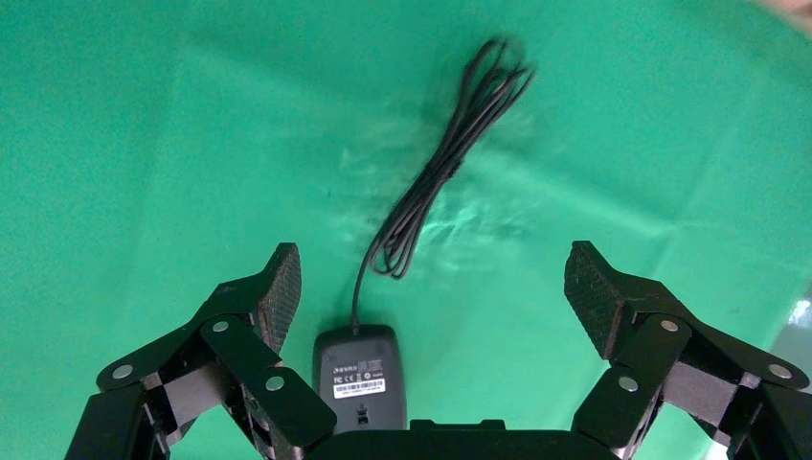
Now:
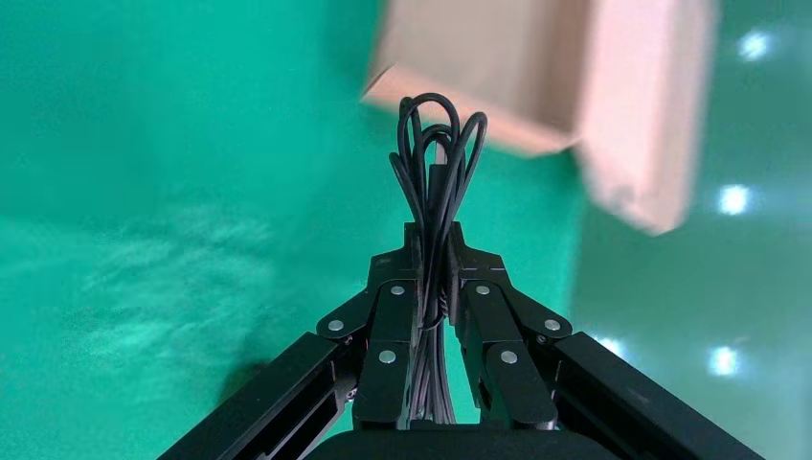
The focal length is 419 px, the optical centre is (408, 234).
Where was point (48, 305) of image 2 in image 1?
[312, 194]
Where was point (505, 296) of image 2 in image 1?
on the gripper
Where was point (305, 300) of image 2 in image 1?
[560, 220]
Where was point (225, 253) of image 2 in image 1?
[488, 155]
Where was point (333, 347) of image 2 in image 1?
on the gripper
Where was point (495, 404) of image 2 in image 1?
on the gripper
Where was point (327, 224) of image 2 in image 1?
[600, 132]
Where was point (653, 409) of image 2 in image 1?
on the gripper
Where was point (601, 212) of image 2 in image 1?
out of view
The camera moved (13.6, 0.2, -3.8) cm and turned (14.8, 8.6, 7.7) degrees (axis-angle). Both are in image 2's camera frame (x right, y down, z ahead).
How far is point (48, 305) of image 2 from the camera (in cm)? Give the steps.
Match in image 1: (312, 194)
Lens distortion: small
Corrected for the turn = (312, 194) rotated by (-14.8, -8.6, -7.7) degrees = (244, 322)
Shift in x = 244 - 48 = 196 px
Pixels from centre = 244 - 408 = -164 px
Depth = (focal length * move right - pixels from centre * move ahead) / shift = (419 * 13.6 - (-164) * (-3.8)) / 196 = (5698.4 - 623.2) / 196 = 5075.2 / 196 = 25.9 cm
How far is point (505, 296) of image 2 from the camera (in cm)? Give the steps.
Match in image 1: it moves with the camera, so can't triangulate
Estimated depth ≈ 11.2 cm
